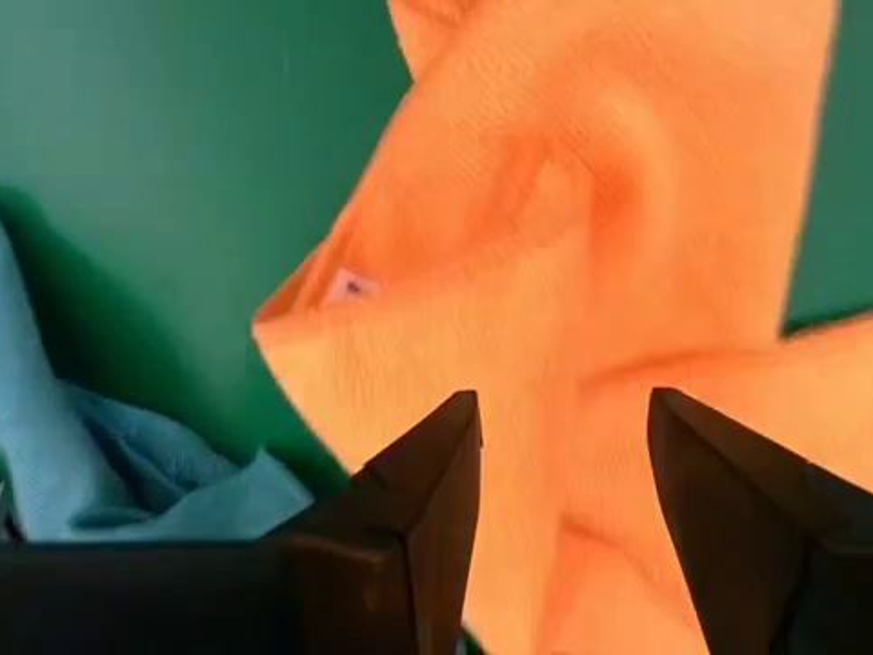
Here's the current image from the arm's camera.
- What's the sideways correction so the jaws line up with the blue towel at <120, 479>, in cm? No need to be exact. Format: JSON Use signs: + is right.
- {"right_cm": -14}
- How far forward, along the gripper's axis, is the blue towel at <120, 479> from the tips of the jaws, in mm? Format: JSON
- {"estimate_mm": 69}
